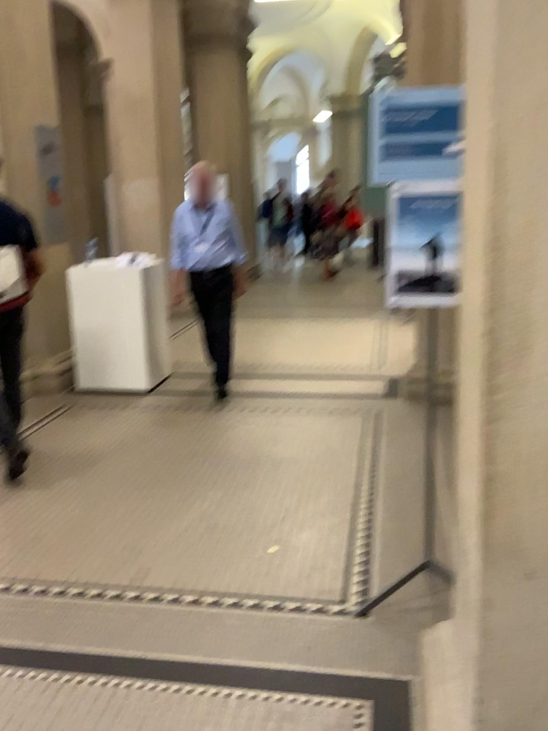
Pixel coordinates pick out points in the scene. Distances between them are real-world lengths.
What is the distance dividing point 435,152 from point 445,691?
1646mm

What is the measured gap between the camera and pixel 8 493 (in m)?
3.95

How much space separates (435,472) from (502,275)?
108 inches

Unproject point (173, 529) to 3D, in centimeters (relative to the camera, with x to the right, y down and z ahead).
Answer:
(-46, 75, 350)

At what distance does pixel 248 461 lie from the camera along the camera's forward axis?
4.38m

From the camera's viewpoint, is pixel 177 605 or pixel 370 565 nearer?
pixel 177 605

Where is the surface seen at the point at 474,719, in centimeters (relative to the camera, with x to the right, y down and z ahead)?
(41, 73, 160)

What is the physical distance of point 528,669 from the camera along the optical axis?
156 cm

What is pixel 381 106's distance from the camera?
101 inches

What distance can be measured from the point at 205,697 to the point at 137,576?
836 mm

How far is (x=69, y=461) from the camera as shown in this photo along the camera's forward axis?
443 cm

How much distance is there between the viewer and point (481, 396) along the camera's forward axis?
1.55 meters

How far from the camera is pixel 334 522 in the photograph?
3542mm

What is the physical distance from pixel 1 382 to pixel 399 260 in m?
2.53

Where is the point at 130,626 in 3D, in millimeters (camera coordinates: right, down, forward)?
(-507, 919, 2700)

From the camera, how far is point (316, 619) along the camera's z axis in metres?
2.72

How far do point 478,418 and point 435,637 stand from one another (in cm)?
87

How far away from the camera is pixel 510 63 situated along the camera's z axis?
133 cm

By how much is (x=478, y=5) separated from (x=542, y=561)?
1.04 meters
